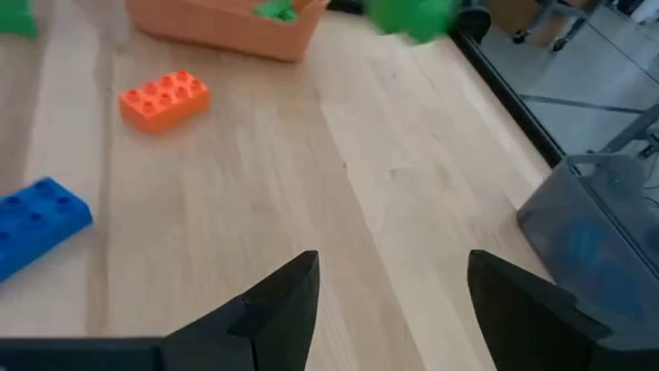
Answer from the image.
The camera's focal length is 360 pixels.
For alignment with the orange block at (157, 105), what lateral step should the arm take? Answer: Left: 6.7 inches.
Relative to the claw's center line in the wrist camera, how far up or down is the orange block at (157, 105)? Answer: Up: 1.1 inches.
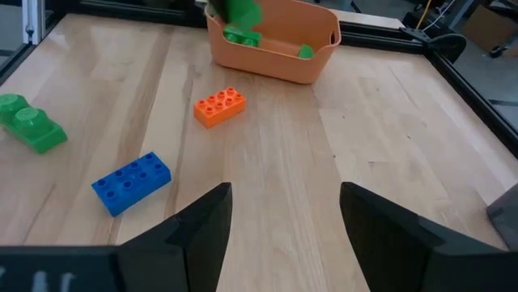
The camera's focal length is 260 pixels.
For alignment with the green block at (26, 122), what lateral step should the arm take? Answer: Left: 9.4 inches.
